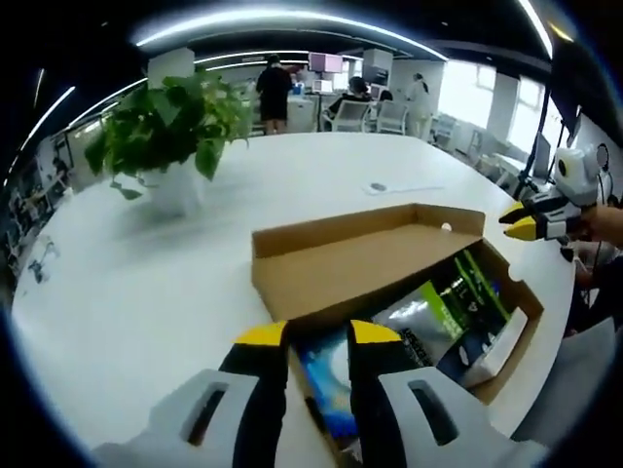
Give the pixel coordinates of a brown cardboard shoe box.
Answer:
[360,255]

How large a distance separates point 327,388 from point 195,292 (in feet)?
0.719

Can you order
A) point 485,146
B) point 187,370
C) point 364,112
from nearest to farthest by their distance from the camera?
1. point 187,370
2. point 364,112
3. point 485,146

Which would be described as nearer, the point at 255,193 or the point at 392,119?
the point at 255,193

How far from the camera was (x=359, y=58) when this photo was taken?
441.7 cm

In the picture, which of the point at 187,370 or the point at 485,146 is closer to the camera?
the point at 187,370

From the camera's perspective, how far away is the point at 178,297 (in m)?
0.237

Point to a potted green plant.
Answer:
(165,126)

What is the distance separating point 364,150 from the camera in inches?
29.23

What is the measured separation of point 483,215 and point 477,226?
1.9 cm

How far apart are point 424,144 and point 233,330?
3.932 feet

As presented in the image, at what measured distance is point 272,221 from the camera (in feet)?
1.239

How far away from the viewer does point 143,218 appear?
1.204 ft

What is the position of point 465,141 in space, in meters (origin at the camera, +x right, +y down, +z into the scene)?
(3.493, -2.161, 3.645)

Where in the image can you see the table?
(137, 283)

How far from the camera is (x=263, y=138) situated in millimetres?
822

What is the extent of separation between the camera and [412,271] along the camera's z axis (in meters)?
0.185

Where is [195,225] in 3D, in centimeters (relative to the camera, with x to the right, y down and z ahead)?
(-24.9, -1.4, 35.9)

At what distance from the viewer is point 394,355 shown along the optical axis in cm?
6.8

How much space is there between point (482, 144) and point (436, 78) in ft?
7.442
